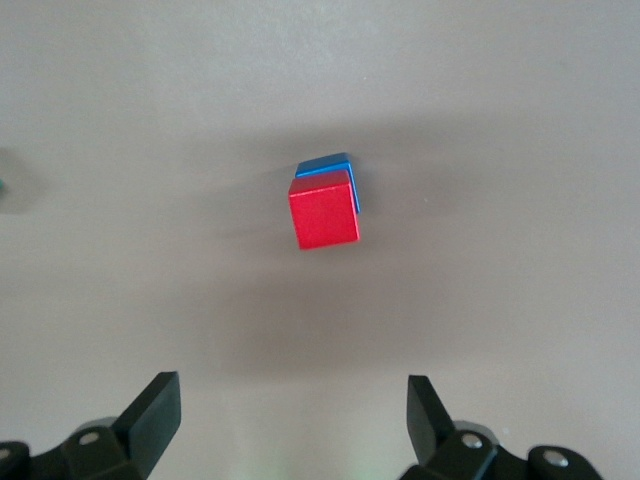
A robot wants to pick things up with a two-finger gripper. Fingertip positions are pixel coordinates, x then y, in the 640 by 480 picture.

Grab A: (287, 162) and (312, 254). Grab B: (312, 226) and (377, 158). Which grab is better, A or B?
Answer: A

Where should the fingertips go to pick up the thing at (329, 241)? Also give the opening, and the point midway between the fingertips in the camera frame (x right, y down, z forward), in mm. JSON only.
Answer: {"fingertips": [[282, 209], [364, 195]], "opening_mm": 71, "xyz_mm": [1, -33, 330]}

